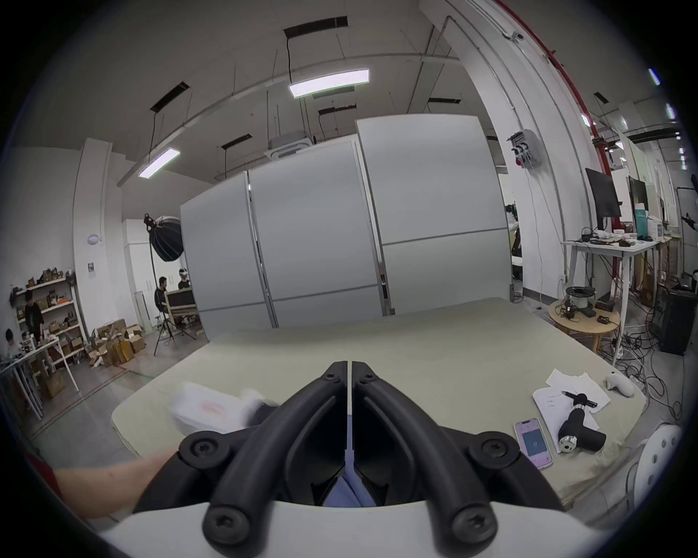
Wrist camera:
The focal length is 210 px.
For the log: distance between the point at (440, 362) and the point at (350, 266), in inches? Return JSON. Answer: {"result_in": 43.4}
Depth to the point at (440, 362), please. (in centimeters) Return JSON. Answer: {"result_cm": 67.5}
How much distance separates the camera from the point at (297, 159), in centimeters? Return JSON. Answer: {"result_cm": 153.8}
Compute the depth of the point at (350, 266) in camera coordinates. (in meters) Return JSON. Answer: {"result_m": 1.649}
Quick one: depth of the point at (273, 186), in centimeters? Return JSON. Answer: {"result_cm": 159.4}
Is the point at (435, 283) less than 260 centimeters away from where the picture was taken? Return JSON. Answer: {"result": true}
